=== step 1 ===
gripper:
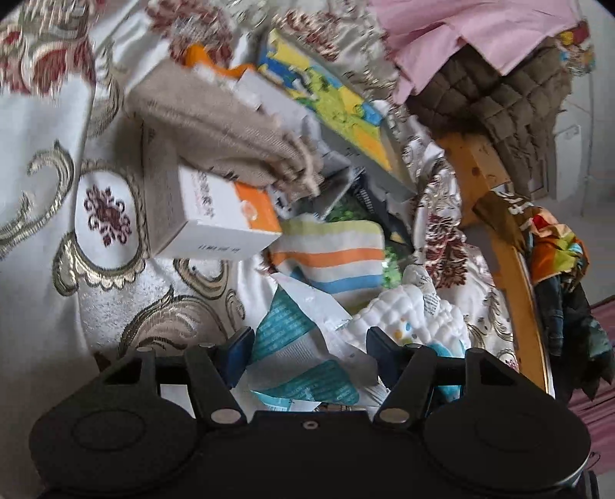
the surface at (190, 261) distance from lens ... 16.7 cm.
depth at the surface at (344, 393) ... 12.3 cm.
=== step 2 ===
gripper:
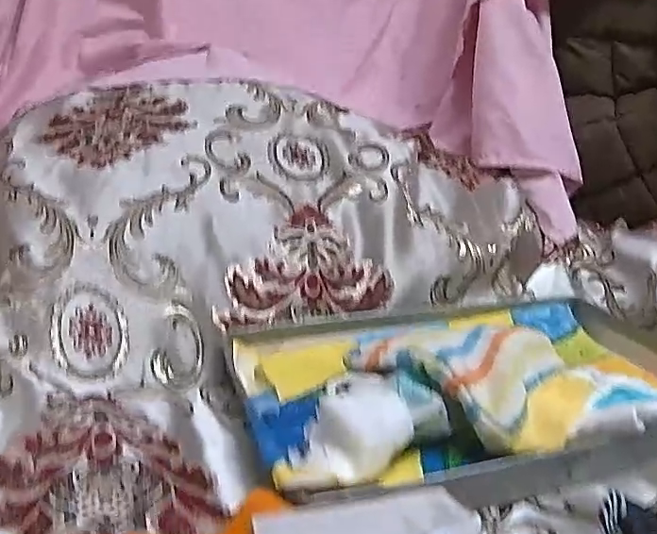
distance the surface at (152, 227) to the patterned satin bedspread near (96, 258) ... 6.0 cm.
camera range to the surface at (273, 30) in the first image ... 38.0 cm.
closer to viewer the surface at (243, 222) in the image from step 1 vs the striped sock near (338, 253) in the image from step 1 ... The surface at (243, 222) in the image from step 1.
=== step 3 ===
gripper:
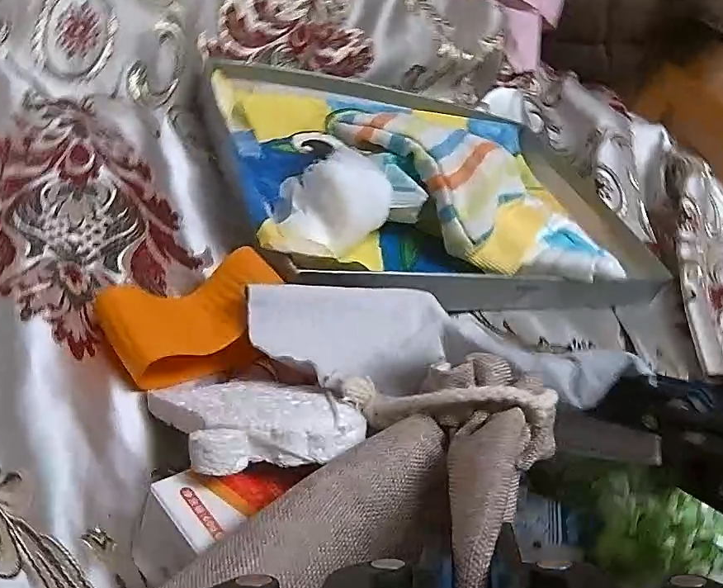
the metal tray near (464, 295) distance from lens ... 37.2 cm.
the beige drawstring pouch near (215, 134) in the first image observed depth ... 11.6 cm.
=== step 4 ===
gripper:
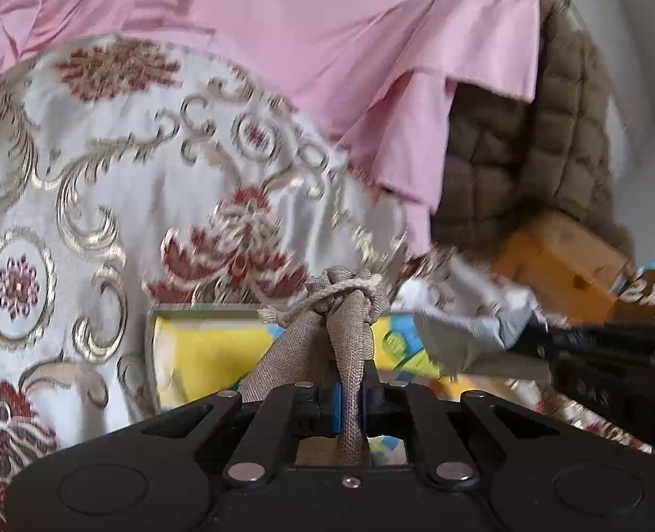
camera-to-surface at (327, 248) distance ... 38.4 cm.
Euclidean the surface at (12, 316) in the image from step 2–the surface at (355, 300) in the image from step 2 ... 29.9 cm.
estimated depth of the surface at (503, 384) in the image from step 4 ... 35.7 cm.
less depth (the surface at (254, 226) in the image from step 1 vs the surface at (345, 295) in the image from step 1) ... The surface at (254, 226) in the image from step 1.
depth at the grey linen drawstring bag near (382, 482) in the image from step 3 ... 16.4 cm.
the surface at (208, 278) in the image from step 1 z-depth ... 17.3 cm.
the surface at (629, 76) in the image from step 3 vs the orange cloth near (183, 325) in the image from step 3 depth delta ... 51.6 cm.
